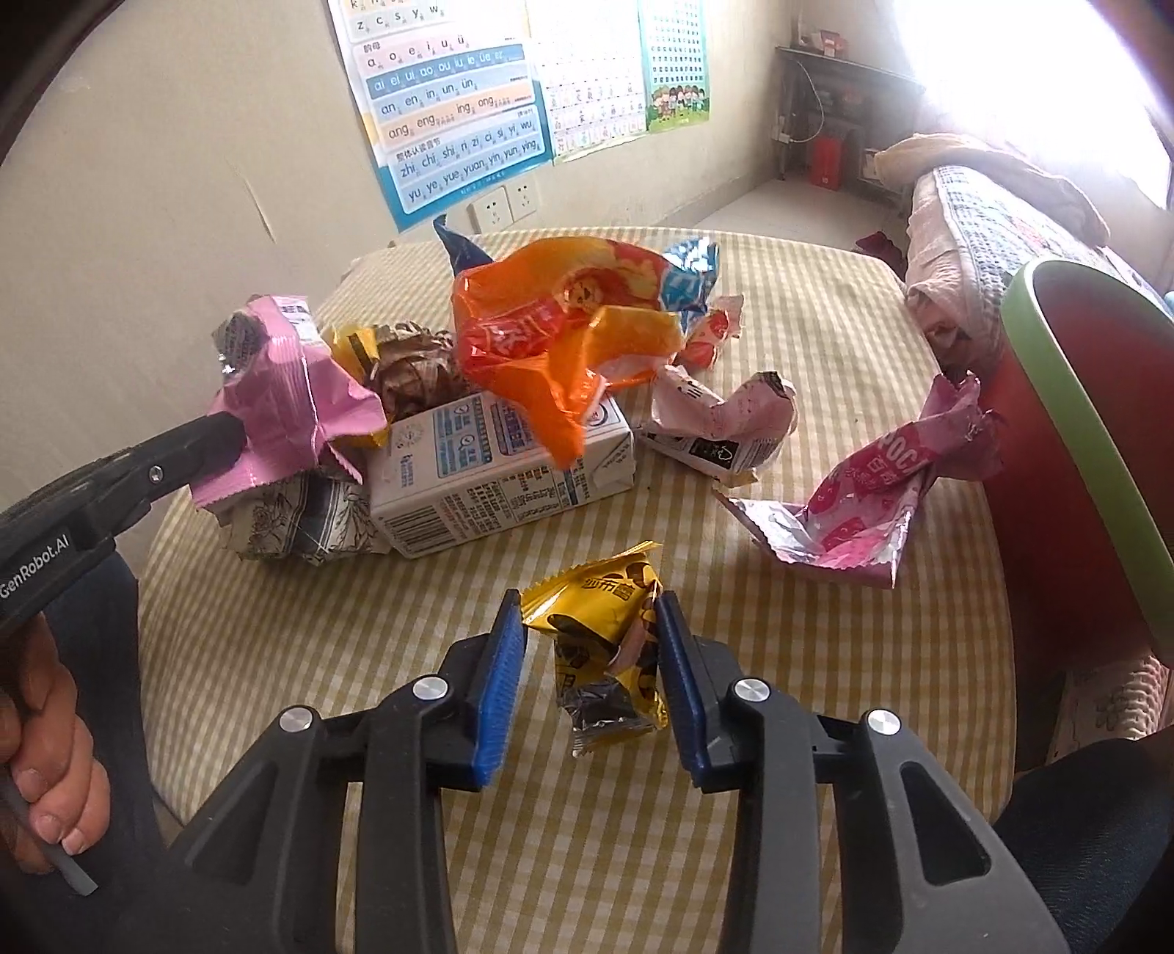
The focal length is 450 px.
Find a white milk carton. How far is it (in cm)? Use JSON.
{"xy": [499, 478], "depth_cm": 17.0}
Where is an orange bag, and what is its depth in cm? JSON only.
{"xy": [565, 323], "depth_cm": 16.2}
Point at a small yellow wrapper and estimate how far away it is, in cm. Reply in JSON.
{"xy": [609, 632], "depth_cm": 11.7}
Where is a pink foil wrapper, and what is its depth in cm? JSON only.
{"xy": [873, 500], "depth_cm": 16.7}
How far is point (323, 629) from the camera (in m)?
0.178
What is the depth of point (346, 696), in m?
0.159
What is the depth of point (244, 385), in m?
0.117
